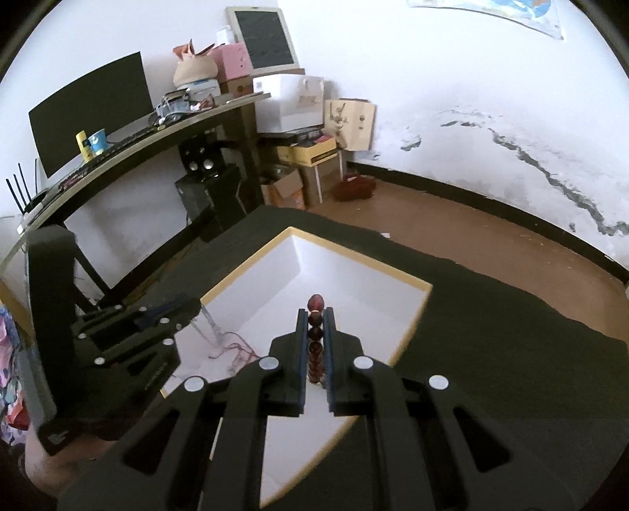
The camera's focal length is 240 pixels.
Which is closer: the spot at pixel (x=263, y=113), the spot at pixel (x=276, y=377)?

spot at pixel (x=276, y=377)

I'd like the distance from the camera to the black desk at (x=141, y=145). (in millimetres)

525

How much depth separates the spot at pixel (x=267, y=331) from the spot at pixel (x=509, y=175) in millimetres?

640

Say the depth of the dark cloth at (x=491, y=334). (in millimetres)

309

